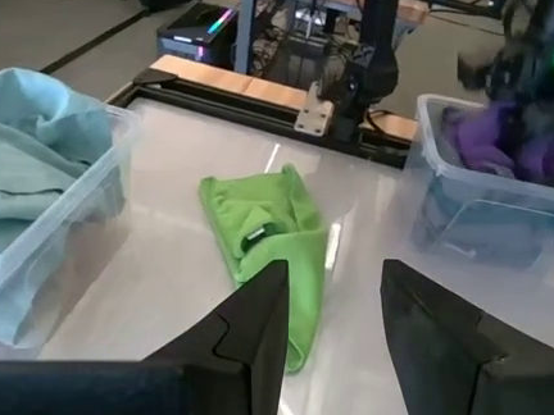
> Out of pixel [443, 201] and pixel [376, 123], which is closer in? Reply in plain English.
The nearer one is pixel [443, 201].
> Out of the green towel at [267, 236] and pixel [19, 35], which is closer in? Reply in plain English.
The nearer one is the green towel at [267, 236].
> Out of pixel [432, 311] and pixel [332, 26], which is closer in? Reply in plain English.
The nearer one is pixel [432, 311].
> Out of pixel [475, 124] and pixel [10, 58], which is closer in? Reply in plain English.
The nearer one is pixel [475, 124].
